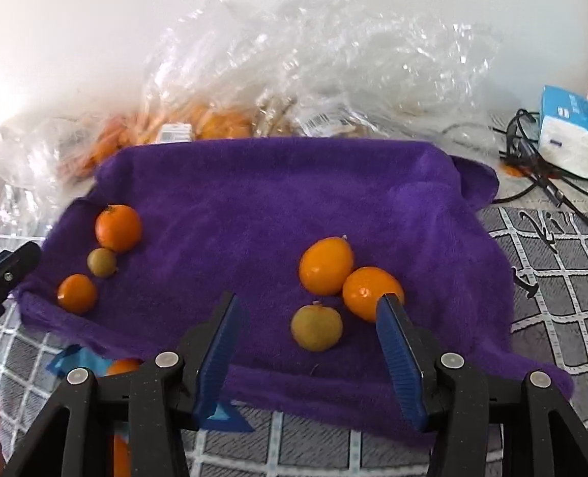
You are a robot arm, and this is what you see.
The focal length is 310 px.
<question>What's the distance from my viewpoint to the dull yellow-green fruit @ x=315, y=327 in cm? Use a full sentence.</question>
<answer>The range from the camera to the dull yellow-green fruit @ x=315, y=327 is 16.2 cm.</answer>
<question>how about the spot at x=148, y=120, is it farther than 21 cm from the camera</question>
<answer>yep</answer>
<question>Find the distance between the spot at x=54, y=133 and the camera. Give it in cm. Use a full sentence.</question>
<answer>The z-distance from the camera to the spot at x=54, y=133 is 32.0 cm.</answer>
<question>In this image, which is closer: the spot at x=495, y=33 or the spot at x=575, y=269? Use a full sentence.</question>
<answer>Of the spot at x=495, y=33 and the spot at x=575, y=269, the shallower in depth is the spot at x=575, y=269.</answer>
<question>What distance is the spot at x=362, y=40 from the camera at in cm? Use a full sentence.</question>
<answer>The z-distance from the camera to the spot at x=362, y=40 is 27.2 cm.</answer>
